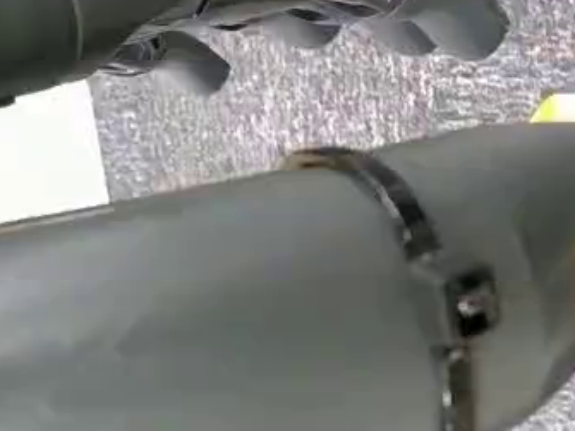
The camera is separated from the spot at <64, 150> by 94.6 cm.
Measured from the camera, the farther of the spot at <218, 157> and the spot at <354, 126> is the spot at <218, 157>.
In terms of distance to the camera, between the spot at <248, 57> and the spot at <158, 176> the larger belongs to the spot at <158, 176>.
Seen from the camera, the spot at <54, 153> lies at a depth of 94.4 cm.
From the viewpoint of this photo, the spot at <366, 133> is 68.5 cm away.
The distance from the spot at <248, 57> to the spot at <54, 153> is 32.2 cm.
